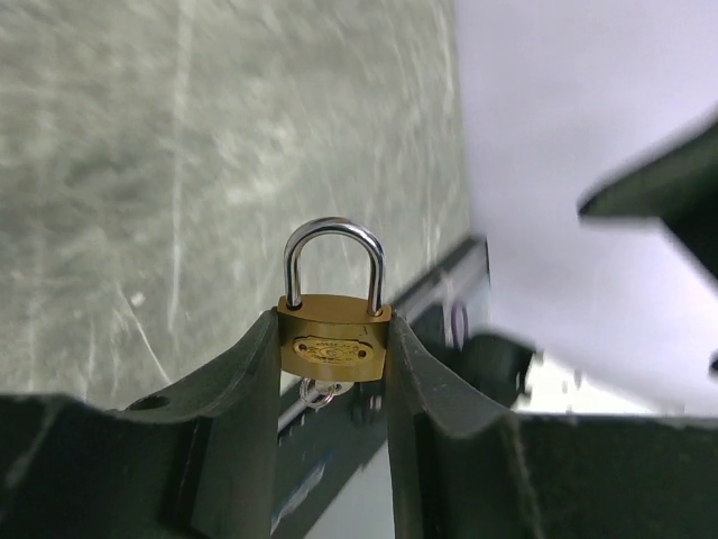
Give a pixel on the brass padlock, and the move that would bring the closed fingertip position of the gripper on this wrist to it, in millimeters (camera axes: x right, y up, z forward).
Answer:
[332, 350], offset (-2, -7, -8)

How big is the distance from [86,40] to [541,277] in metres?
0.670

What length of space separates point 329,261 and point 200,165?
15.8 cm

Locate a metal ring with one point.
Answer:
(320, 392)

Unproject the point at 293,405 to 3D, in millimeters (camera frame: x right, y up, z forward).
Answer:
(-59, -122, 403)

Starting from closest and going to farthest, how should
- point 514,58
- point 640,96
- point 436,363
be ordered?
point 436,363 < point 640,96 < point 514,58

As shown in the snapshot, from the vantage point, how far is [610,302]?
0.669 m

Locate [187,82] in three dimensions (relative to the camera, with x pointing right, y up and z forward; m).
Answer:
(-0.111, 0.124, 0.285)

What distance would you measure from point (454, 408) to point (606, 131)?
0.630 meters

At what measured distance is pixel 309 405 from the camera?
41.7 centimetres

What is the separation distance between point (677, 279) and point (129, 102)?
685mm

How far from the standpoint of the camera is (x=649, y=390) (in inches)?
27.32

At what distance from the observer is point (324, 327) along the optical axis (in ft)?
0.453

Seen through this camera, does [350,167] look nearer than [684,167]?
No

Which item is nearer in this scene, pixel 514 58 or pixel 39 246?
pixel 39 246

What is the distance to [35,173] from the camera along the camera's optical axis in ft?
0.730

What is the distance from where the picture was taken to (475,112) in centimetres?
64.1

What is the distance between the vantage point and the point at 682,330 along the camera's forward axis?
629 mm

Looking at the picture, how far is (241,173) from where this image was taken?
327 millimetres
